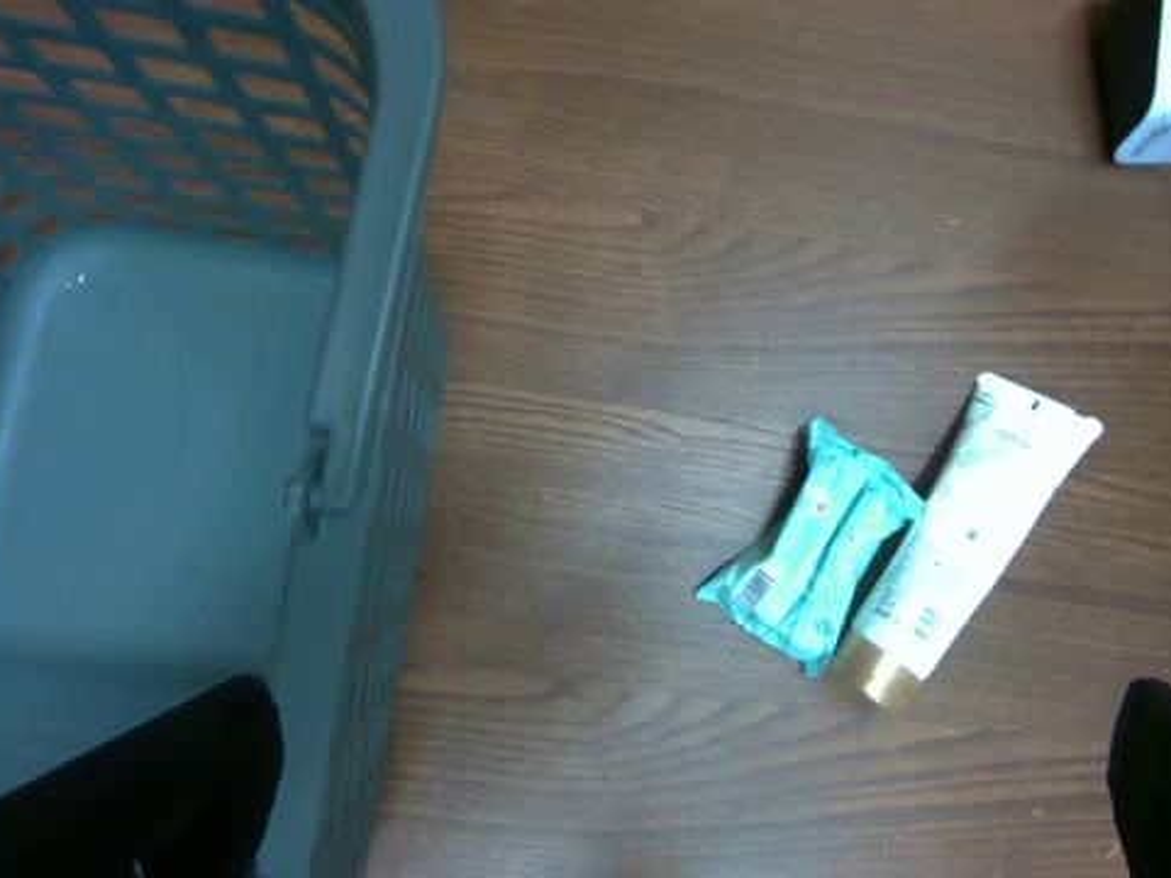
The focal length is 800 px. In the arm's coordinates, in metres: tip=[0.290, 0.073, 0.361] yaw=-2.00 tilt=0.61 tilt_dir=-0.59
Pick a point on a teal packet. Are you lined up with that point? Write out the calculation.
Teal packet: pixel (781, 588)
Where the gripper would land if lowered straight down: (607, 592)
Error right in the picture ≈ 0.096 m
Error up in the picture ≈ 0.004 m
Picture right, in the arm's axes = (cos(yaw), sin(yaw)) = (cos(-2.00), sin(-2.00)) = (-0.416, -0.909)
Picture up, in the arm's axes = (-sin(yaw), cos(yaw)) = (0.909, -0.416)
Move = error right · picture right + error up · picture up = 0.096 · (-0.416, -0.909) + 0.004 · (0.909, -0.416) = (-0.036, -0.089) m
Target = tip + move = (0.290, 0.073) + (-0.036, -0.089) = (0.254, -0.016) m
Distance to move = √((-0.036)² + (-0.089)²) = 0.096 m
Lined up (within 0.02 m)? 0.096 ≥ 0.02, so no
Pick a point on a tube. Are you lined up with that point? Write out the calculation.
Tube: pixel (1025, 440)
Where the gripper would land if lowered straight down: (607, 592)
Error right in the picture ≈ 0.240 m
Error up in the picture ≈ 0.091 m
Picture right, in the arm's axes = (cos(yaw), sin(yaw)) = (cos(-2.00), sin(-2.00)) = (-0.416, -0.909)
Picture up, in the arm's axes = (-sin(yaw), cos(yaw)) = (0.909, -0.416)
Move = error right · picture right + error up · picture up = 0.240 · (-0.416, -0.909) + 0.091 · (0.909, -0.416) = (-0.017, -0.256) m
Target = tip + move = (0.290, 0.073) + (-0.017, -0.256) = (0.273, -0.183) m
Distance to move = √((-0.017)² + (-0.256)²) = 0.257 m
Lined up (within 0.02 m)? 0.257 ≥ 0.02, so no
